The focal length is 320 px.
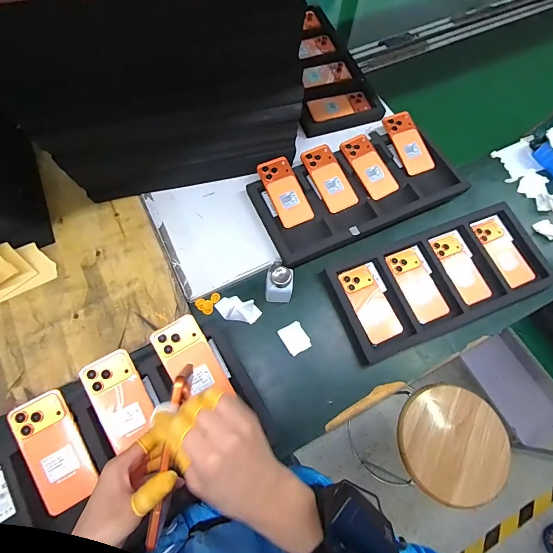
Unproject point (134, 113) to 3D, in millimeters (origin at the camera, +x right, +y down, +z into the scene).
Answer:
(-290, -333, 652)

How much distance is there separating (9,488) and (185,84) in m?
0.76

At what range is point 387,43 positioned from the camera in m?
1.12

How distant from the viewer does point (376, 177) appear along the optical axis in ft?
2.69

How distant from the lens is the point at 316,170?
0.80m

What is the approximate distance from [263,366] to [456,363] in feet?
4.09

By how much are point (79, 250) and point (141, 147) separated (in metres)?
0.30

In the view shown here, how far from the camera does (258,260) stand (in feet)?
2.44

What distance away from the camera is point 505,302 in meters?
0.77

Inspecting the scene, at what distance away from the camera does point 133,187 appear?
0.81 metres

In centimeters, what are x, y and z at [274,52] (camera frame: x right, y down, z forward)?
(-0.3, -40.7, 58.4)

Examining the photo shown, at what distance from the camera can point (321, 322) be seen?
720 millimetres

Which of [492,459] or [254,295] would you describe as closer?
[254,295]

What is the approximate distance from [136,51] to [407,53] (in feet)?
3.05

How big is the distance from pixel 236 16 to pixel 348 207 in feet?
1.45

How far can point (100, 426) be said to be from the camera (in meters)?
0.50

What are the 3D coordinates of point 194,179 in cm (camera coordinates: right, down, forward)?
(-21.2, -24.9, 82.3)

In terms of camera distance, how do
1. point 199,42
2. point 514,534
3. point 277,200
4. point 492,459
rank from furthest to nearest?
1. point 514,534
2. point 492,459
3. point 277,200
4. point 199,42

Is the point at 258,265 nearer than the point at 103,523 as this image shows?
No

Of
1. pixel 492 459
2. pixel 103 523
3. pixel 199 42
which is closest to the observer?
pixel 103 523

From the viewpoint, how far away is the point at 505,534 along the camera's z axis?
1.27 m

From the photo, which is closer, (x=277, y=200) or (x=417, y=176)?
(x=277, y=200)

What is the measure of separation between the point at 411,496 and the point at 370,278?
1124 mm
